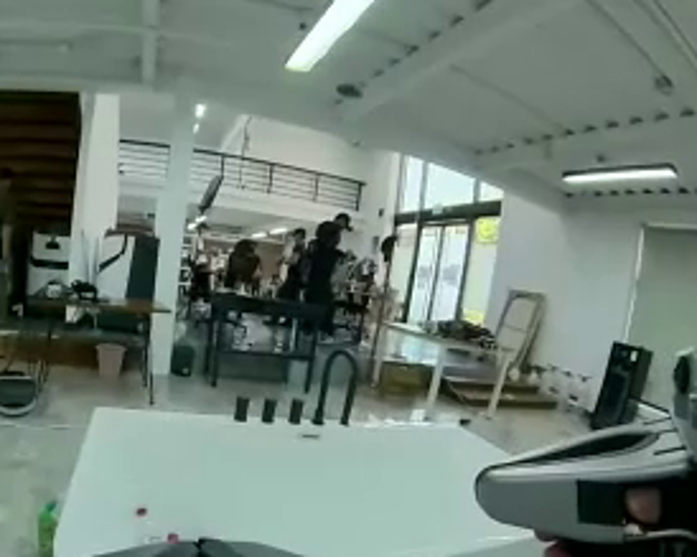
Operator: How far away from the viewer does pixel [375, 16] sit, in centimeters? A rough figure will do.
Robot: Roughly 272 centimeters.
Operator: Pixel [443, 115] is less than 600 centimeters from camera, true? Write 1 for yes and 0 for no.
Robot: 1
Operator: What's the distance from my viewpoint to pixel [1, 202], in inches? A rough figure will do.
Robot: It's 106 inches away.
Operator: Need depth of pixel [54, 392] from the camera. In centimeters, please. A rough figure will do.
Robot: It's about 218 centimeters away.
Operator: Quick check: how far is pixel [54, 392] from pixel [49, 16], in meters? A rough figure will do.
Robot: Roughly 2.99 meters in a straight line.
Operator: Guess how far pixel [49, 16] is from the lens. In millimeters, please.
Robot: The depth is 2139 millimeters.
